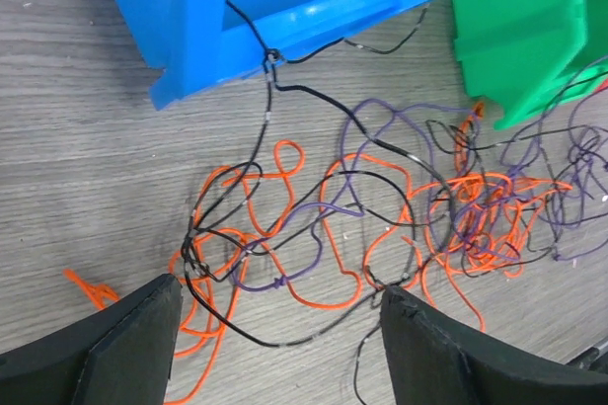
> If the bright green plastic bin located at (527,41) had to be moved to sit on the centre marker, should it go right or left?
left
> After a pan to centre the blue bin located at (193,37) that stops halfway, on which side of centre does the blue bin located at (193,37) remain, left or right?
left
> Suppose another picture is butted against this photo's right edge. Is the blue bin located at (193,37) nearer that shared border than the opposite edge?
no
